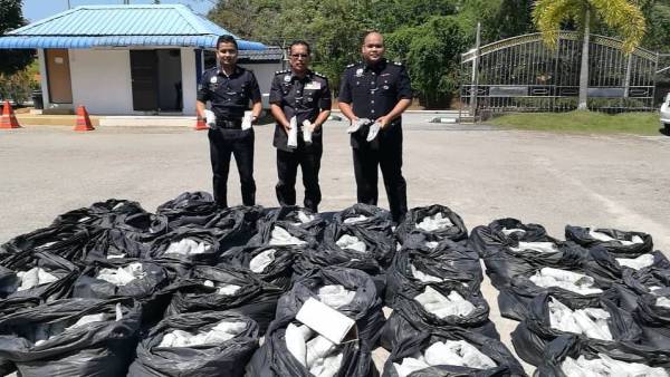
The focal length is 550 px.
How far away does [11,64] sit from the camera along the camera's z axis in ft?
72.2

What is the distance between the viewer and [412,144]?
1245cm

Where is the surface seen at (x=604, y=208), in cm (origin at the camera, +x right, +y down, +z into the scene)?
(335, 24, 679)

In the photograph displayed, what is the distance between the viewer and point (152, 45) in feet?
53.6

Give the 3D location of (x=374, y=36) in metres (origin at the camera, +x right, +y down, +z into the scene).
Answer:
(0.36, -1.37, 4.93)

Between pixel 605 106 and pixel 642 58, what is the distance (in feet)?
5.80

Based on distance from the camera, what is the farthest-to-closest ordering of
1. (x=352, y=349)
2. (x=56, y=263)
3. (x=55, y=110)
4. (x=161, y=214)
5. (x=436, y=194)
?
(x=55, y=110) > (x=436, y=194) > (x=161, y=214) > (x=56, y=263) > (x=352, y=349)

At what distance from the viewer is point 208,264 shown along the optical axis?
13.6 feet

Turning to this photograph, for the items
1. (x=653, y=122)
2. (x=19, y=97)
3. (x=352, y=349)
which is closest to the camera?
(x=352, y=349)

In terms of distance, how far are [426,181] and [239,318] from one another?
557 centimetres

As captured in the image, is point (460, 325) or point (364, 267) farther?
point (364, 267)

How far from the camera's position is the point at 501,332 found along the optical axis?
11.8 feet

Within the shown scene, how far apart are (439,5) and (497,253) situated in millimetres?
29423

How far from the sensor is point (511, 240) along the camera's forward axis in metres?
4.55

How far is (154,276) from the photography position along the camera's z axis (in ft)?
12.0

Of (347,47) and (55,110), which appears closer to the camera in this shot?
(55,110)

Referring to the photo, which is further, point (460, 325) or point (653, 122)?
point (653, 122)

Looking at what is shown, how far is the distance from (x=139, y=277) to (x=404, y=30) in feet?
78.3

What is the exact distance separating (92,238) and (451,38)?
21.8 metres

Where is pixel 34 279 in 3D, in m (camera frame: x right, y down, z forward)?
(-2.06, 0.62, 3.74)

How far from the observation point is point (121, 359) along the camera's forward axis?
9.52ft

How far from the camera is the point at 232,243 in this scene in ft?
15.6

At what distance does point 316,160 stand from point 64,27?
1625 centimetres
